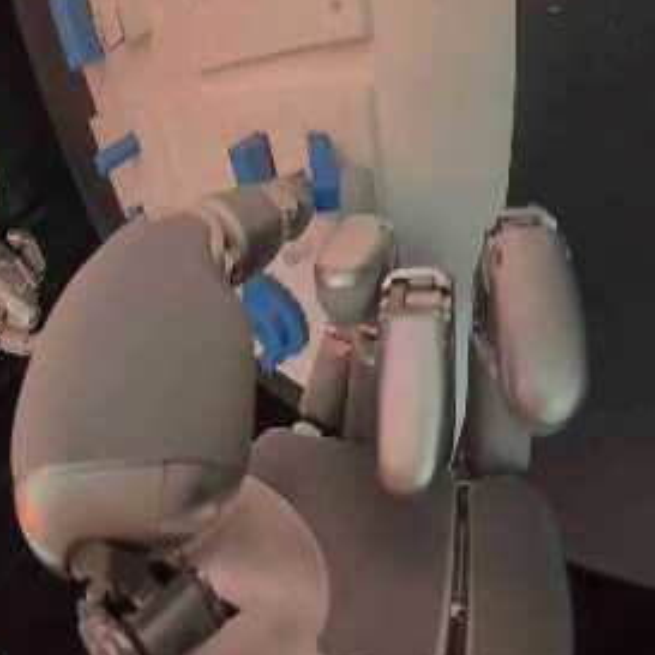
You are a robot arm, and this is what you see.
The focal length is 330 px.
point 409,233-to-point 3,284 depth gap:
2.6 in
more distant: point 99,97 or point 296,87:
point 99,97
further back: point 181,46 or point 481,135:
point 181,46
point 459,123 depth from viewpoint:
4.0 in
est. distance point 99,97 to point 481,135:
12.7 in
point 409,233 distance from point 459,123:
1.8 in
